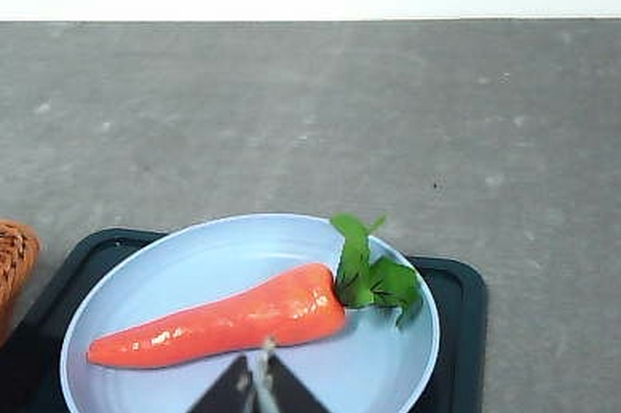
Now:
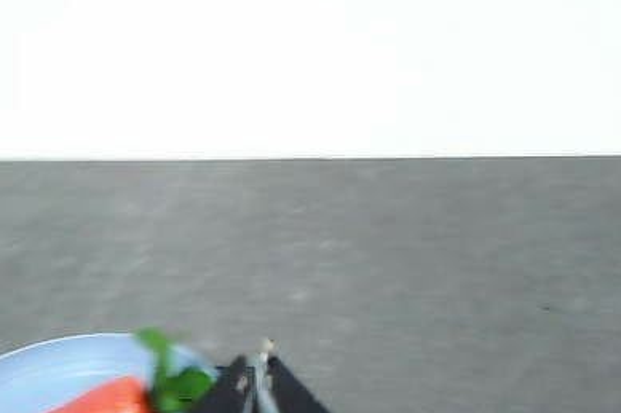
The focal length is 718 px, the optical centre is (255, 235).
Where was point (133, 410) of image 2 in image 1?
[326, 300]
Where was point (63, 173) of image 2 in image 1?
[216, 35]
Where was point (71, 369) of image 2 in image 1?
[249, 249]
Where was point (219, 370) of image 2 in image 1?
[408, 260]
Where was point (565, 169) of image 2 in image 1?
out of view
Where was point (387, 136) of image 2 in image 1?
out of view
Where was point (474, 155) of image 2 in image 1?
out of view
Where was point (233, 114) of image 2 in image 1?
out of view
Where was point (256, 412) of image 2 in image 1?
on the gripper
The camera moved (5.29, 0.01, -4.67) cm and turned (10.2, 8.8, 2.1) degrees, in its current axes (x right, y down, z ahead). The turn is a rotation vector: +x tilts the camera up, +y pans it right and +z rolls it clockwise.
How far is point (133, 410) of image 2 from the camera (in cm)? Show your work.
Same point in image 1: (326, 300)
Lens distortion: small
With the camera's turn undone = (326, 300) rotated by (-10.2, -8.8, -2.1) degrees = (220, 431)
Parallax in x = 220 - 133 = 87 px
Pixels from centre = 220 - 255 = -35 px
Depth = (focal length × move right - pixels from centre × move ahead) / parallax = (718 × 5.29 - (-35) × (-4.67)) / 87 = (3798.22 - 163.45) / 87 = 3634.77 / 87 = 41.8 cm
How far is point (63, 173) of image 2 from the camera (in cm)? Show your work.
Same point in image 1: (216, 35)
Lens distortion: small
With the camera's turn undone = (216, 35) rotated by (-10.2, -8.8, -2.1) degrees = (101, 169)
Parallax in x = 101 - 63 = 38 px
Pixels from centre = 101 - 255 = -154 px
Depth = (focal length × move right - pixels from centre × move ahead) / parallax = (718 × 5.29 - (-154) × (-4.67)) / 38 = (3798.22 - 719.18) / 38 = 3079.04 / 38 = 81.0 cm
